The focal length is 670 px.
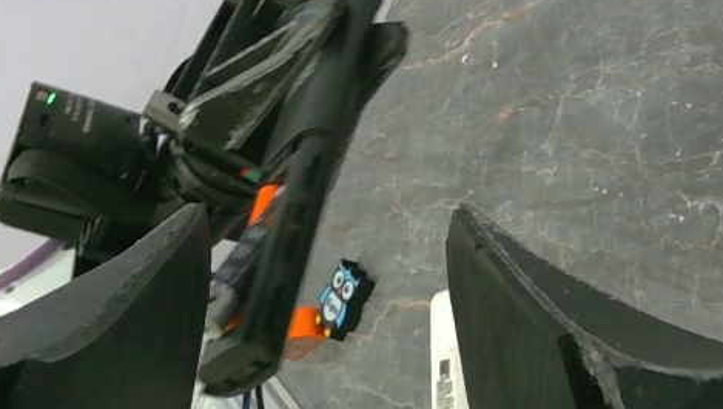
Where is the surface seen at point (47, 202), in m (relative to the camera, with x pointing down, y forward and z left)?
(-0.001, 0.305, 0.146)

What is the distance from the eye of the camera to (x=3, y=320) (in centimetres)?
8.6

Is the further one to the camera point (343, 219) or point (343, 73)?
point (343, 219)

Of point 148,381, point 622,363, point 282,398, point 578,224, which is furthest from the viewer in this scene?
point 282,398

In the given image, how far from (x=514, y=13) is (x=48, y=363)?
0.591m

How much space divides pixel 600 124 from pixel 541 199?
70 millimetres

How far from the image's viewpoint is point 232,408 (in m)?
0.756

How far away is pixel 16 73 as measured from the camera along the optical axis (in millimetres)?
692

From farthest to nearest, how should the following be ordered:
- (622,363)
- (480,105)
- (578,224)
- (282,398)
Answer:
1. (282,398)
2. (480,105)
3. (578,224)
4. (622,363)

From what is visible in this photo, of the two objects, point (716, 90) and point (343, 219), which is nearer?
point (716, 90)

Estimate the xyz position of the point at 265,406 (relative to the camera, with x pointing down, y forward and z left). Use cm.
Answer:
(21.9, 74.6, 10.5)

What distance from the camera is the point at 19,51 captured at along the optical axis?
0.686m

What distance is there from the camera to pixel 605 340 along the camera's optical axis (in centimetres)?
7.8

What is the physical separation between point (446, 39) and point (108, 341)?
63.4 cm

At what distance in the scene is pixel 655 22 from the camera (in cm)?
46.8

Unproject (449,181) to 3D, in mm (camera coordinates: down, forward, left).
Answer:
(-22, 604, -78)

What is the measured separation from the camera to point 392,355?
0.600 m

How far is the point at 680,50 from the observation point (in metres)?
0.446

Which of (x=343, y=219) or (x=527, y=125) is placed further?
(x=343, y=219)

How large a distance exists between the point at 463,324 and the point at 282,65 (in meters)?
0.108

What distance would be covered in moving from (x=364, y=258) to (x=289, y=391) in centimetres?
16.7

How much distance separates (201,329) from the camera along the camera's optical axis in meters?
0.136

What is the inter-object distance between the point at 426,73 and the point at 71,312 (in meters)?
0.626
